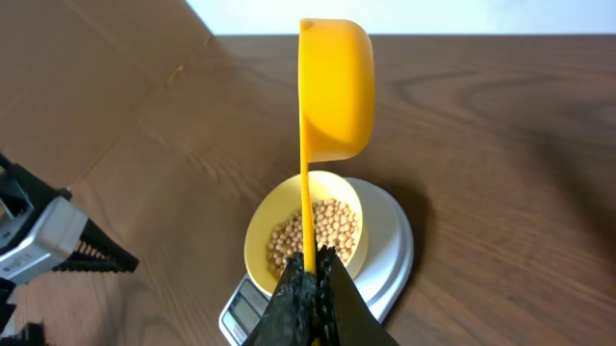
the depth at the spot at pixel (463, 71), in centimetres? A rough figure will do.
39 cm
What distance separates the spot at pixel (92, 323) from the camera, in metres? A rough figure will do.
0.48 m
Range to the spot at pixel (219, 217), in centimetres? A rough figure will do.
47 cm
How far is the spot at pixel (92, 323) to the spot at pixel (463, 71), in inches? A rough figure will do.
25 in
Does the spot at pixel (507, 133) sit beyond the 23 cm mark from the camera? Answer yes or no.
yes
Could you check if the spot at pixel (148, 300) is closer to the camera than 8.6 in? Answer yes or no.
no
